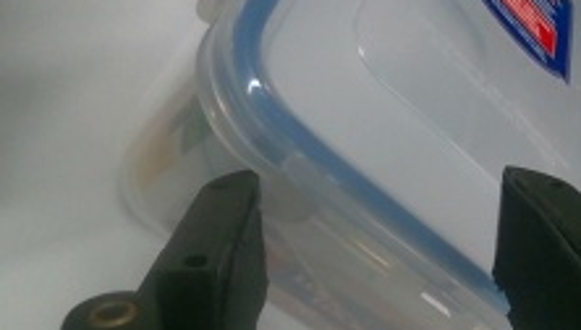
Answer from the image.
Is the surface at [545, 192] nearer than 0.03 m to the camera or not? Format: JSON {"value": false}
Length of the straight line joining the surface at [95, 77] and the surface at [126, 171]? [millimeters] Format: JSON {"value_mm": 26}
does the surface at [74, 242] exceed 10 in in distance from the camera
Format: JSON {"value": false}
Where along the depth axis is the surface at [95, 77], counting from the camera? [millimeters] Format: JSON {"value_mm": 148}
